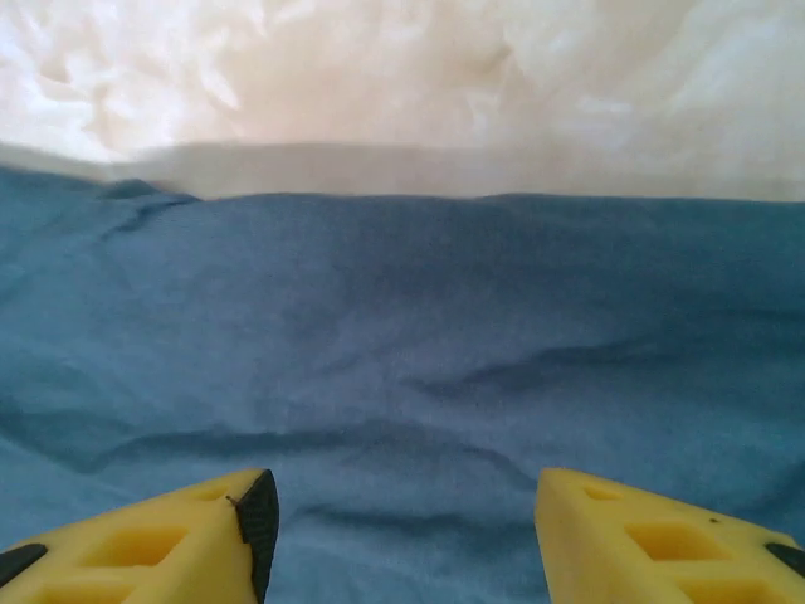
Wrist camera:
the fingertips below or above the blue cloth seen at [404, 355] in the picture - below
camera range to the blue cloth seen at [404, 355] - 15.1 centimeters
